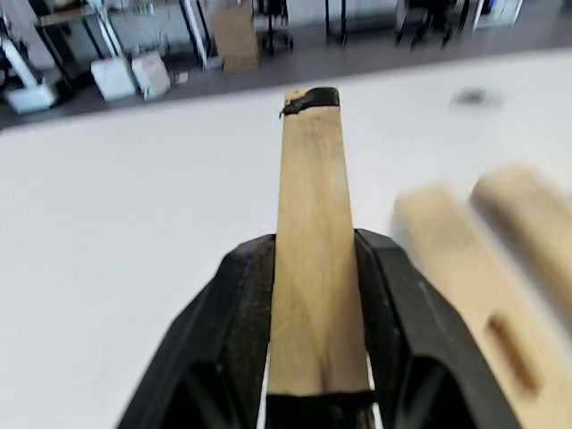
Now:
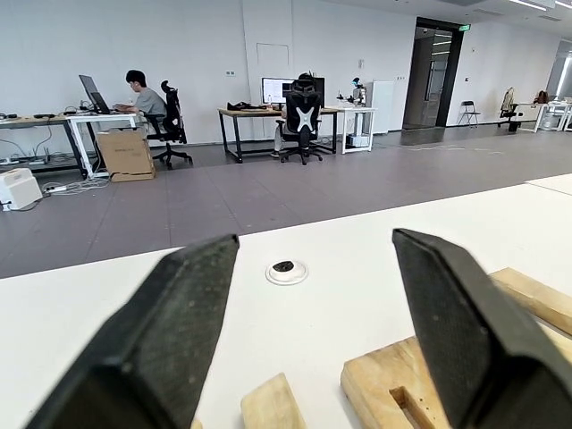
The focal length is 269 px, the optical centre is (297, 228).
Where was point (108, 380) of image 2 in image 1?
on the gripper
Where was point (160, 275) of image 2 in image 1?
on the gripper
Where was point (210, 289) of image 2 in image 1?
on the gripper
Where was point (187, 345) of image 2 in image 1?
on the gripper
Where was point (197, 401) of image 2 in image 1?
on the gripper
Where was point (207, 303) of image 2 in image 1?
on the gripper
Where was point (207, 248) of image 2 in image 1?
on the gripper
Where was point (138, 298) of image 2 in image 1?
on the gripper
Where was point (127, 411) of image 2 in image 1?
on the gripper
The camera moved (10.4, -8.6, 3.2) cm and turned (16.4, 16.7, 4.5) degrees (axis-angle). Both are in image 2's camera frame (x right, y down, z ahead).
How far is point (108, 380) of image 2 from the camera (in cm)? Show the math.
Match in image 1: it moves with the camera, so can't triangulate
Depth ~ 4.9 cm
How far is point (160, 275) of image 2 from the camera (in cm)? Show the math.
Match in image 1: it moves with the camera, so can't triangulate
Depth ~ 6.3 cm
